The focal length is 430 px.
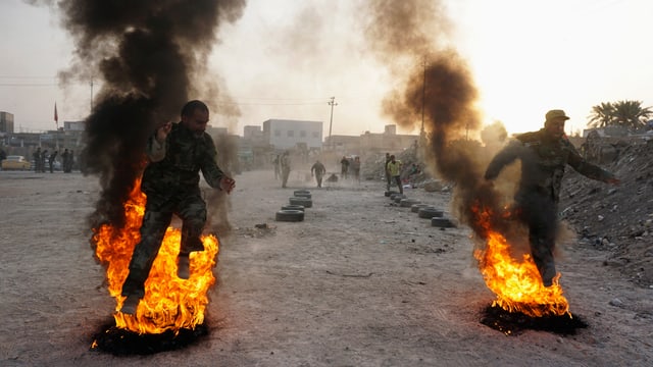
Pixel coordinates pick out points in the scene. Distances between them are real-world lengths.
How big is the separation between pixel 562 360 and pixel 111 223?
4.37 m

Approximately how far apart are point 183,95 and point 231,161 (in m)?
1.83

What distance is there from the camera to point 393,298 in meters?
5.34

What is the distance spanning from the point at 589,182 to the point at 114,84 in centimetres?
1425

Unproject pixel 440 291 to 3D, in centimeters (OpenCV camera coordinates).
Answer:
(152, 144, 568)

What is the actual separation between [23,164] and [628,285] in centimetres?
4531

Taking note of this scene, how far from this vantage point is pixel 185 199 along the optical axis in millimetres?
3951

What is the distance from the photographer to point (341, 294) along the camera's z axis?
5465 millimetres

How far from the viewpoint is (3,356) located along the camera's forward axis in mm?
3504

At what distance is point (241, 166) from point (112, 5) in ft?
139

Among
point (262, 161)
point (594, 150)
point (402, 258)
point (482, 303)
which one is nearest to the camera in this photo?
point (482, 303)

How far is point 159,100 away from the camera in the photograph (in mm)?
4734

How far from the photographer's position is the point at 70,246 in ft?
26.6

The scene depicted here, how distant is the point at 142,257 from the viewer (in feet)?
12.3

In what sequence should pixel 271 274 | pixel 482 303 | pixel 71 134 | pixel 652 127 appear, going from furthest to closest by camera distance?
pixel 71 134
pixel 652 127
pixel 271 274
pixel 482 303

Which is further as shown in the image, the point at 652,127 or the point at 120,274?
the point at 652,127

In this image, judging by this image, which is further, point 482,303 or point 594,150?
point 594,150

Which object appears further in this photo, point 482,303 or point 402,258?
point 402,258

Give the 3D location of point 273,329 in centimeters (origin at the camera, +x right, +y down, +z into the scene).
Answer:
(-52, 145, 421)

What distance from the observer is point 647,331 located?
14.2ft

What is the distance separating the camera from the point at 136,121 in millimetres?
4609

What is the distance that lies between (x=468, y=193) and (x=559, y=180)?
1.05 meters

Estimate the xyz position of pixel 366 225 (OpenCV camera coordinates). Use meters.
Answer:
(1.10, 1.15, 11.59)
